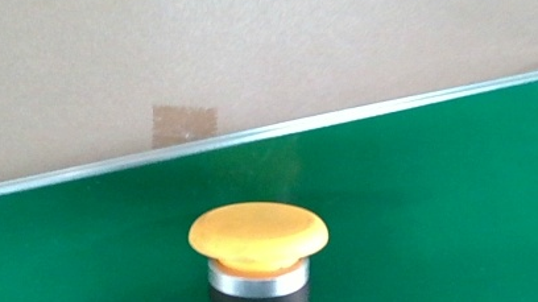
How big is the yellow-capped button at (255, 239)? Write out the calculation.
True size ≈ 3.9 cm
Edge pixels: (189, 239), (327, 239)
Apparent size = 327 − 189 = 138 px
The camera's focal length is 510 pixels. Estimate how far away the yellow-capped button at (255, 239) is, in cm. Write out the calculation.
Distance = focal length × true size ÷ apparent size = 510 × 3.9 ÷ 138 = 14.4 cm
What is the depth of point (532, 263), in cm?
18.5
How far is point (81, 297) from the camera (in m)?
0.173
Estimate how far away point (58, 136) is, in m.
0.234
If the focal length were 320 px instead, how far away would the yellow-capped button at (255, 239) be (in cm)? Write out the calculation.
Distance = focal length × true size ÷ apparent size = 320 × 3.9 ÷ 138 = 9.0 cm
